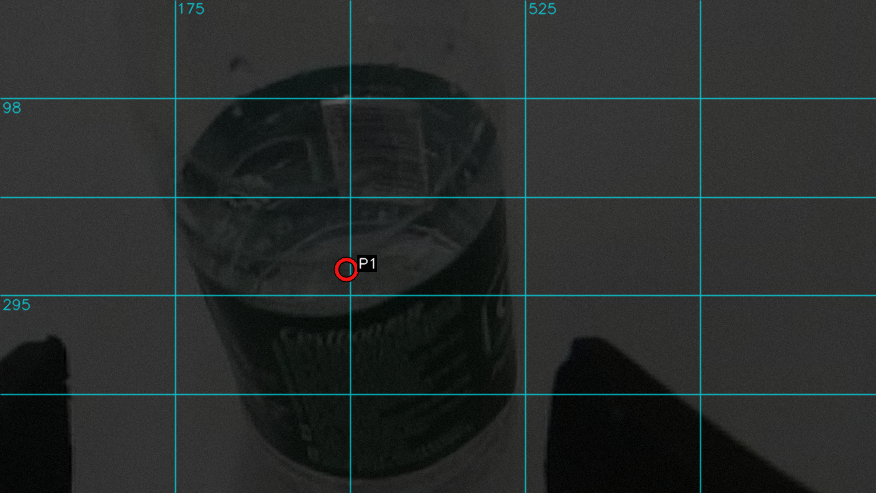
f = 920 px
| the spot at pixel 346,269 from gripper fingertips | 2.7 centimetres |
